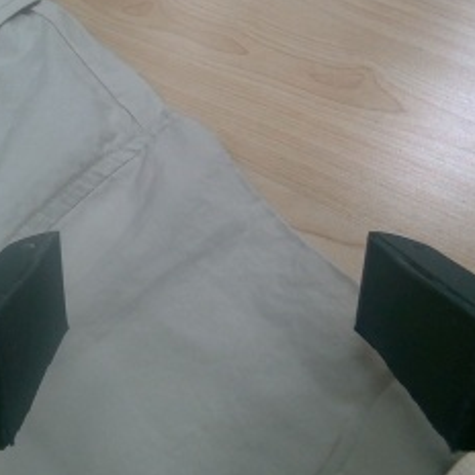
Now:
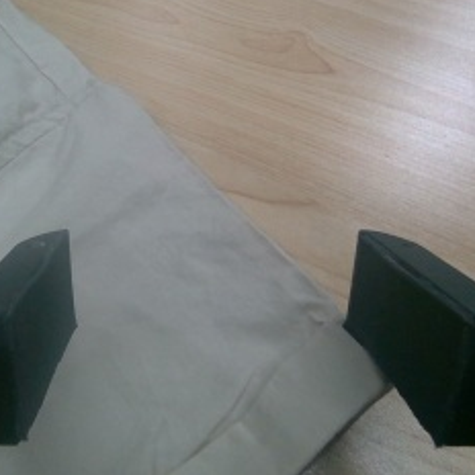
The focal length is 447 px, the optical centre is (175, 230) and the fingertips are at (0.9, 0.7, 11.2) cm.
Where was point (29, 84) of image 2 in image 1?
[106, 114]
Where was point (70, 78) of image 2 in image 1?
[145, 109]
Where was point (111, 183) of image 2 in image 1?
[191, 219]
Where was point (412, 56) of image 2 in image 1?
[473, 93]
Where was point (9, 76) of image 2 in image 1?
[87, 105]
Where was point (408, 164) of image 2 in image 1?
[469, 204]
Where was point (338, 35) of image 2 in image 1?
[407, 72]
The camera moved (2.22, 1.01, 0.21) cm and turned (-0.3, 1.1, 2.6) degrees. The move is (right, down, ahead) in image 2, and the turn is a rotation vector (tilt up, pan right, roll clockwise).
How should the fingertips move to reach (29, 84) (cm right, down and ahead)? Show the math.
Match in image 1: (106, 114)
Lens distortion: small
Without the rotation = (106, 114) rotated by (0.3, -1.1, -2.6) degrees = (92, 115)
Shift in x = 92 - 29 = 63 px
Pixels from centre = 92 - 175 = -83 px
Depth = (focal length · move right - pixels from centre · move ahead) / shift = (447 · 2.22 - (-83) · 0.21) / 63 = (992.34 - (-17.43)) / 63 = 1009.77 / 63 = 16.0 cm
Right of the camera = (x - centre x) · depth / focal length = (29 - 175) · 16.0 / 447 = -5.2 cm
Down from the camera = (y - centre y) · depth / focal length = (84 - 230) · 16.0 / 447 = -5.2 cm
From the fingertips = (right, down, depth) - fingertips = (-5.2, -5.2, 16.0) - (0.9, 0.7, 11.2) = (-6.1, -5.9, 4.8) cm
Would closing now pinch that exact spot? no
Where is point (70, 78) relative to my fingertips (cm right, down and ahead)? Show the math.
Match in image 1: (145, 109)
Lens distortion: small
Without the rotation = (145, 109) rotated by (0.3, -1.1, -2.6) degrees = (131, 108)
Shift in x = 131 - 70 = 61 px
Pixels from centre = 131 - 175 = -44 px
Depth = (focal length · move right - pixels from centre · move ahead) / shift = (447 · 2.22 - (-44) · 0.21) / 61 = (992.34 - (-9.24)) / 61 = 1001.58 / 61 = 16.4 cm
Right of the camera = (x - centre x) · depth / focal length = (70 - 175) · 16.4 / 447 = -3.9 cm
Down from the camera = (y - centre y) · depth / focal length = (78 - 230) · 16.4 / 447 = -5.6 cm
From the fingertips = (right, down, depth) - fingertips = (-3.9, -5.6, 16.4) - (0.9, 0.7, 11.2) = (-4.8, -6.3, 5.2) cm
Would closing now pinch that exact spot? no
